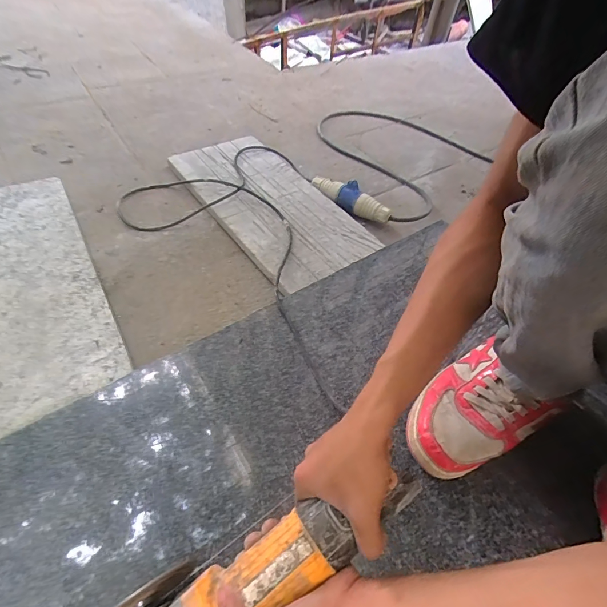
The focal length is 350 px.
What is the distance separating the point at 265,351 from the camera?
1.617ft

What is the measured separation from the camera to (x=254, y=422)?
430mm

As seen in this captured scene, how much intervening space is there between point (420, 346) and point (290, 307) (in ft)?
0.920

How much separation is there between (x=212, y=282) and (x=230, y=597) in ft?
1.529

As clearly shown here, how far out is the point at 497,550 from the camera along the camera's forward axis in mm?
367

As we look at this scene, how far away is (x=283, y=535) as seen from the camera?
0.940 feet

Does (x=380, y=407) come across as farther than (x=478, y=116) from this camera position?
No

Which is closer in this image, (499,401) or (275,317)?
(499,401)

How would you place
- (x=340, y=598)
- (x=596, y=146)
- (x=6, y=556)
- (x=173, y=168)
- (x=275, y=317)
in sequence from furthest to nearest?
(x=173, y=168)
(x=275, y=317)
(x=6, y=556)
(x=340, y=598)
(x=596, y=146)

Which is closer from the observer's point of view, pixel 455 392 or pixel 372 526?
pixel 372 526

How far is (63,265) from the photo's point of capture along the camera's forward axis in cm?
58.9

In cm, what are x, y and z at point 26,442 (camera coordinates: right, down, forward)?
(-31.5, 15.8, 39.6)

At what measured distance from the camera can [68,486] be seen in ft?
1.225

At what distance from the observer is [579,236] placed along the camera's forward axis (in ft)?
0.441

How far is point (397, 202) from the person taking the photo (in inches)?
31.93

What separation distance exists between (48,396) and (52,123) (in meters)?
0.787

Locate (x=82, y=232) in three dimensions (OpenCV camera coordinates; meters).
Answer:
(-0.419, -0.135, 0.659)

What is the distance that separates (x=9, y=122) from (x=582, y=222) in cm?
119.1

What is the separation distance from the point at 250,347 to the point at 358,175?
0.579m

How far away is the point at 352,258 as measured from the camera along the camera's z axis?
66.1 centimetres

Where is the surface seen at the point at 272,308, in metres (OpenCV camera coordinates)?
(-0.047, 0.008, 0.539)

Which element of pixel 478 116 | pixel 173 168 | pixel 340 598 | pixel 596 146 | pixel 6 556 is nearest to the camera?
pixel 596 146

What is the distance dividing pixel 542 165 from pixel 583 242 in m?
0.040
